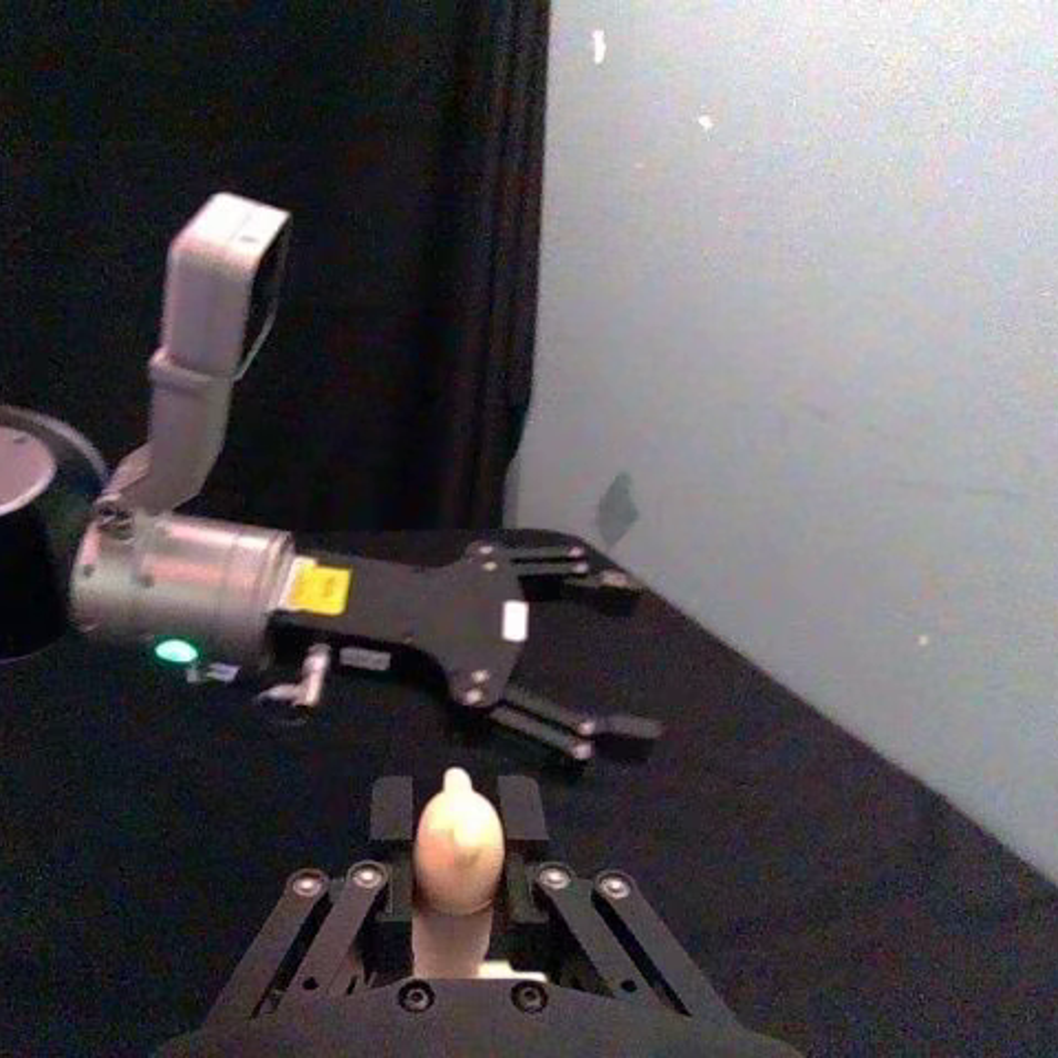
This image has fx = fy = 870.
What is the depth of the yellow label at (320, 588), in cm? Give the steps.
Real span: about 2.3 cm
Edges: (291, 582), (347, 594)
Span in the image = sqrt((347 - 291)^2 + (594 - 582)^2) = 57 px
Distance from the camera = focal length * real span / span in the image = 870 * 2.3 / 57 = 35.1 cm
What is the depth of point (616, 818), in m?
0.448
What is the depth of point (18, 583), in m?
0.331
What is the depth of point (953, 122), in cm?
45.8
